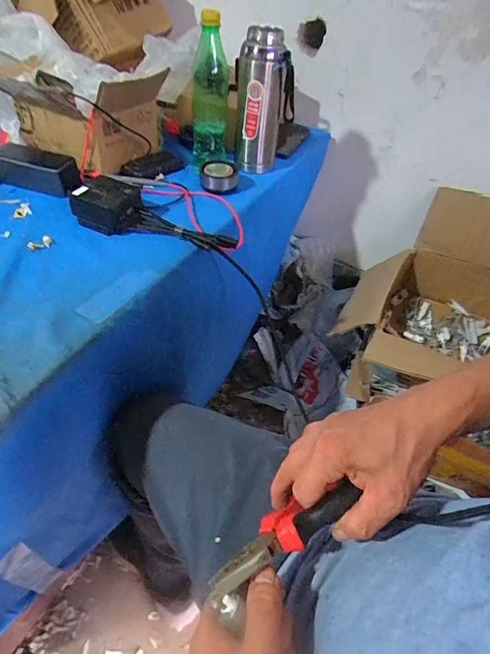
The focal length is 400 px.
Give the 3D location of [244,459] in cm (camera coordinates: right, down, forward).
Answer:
(0.0, 15.6, 46.5)

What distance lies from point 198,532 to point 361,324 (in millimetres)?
544

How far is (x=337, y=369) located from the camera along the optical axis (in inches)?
42.23

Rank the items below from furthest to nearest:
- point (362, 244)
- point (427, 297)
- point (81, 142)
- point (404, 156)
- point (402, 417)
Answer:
point (362, 244), point (427, 297), point (404, 156), point (81, 142), point (402, 417)

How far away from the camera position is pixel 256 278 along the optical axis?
1043mm

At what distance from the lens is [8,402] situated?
0.377m

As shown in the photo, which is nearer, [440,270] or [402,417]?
[402,417]

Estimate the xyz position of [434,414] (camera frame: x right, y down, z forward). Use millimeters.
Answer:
(139, 64, 290)

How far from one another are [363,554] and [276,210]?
2.397ft

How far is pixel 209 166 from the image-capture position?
2.307 ft

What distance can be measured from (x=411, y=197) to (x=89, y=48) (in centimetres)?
78.3

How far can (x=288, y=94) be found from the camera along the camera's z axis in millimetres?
682

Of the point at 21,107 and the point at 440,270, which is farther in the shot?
the point at 440,270

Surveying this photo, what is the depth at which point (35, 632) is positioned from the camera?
0.750m

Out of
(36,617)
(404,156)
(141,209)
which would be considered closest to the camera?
(141,209)

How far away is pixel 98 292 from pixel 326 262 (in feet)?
2.335

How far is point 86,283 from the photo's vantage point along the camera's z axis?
0.506 m

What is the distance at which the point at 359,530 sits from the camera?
0.939ft

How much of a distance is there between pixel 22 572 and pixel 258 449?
1.275 ft

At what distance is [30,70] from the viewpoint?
2.373 feet

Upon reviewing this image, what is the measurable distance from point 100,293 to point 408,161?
2.500 ft

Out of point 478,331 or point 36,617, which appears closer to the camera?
point 36,617

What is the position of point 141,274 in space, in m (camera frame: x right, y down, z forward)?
(-0.138, -0.071, 0.529)
